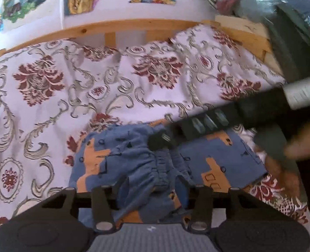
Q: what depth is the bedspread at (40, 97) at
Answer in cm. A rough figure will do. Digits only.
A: 33
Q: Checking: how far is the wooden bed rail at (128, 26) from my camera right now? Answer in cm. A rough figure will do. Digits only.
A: 60
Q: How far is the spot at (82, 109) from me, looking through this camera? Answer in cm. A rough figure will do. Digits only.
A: 34
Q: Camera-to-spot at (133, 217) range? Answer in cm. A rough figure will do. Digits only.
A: 15
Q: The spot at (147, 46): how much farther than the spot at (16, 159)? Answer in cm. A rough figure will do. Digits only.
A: 41
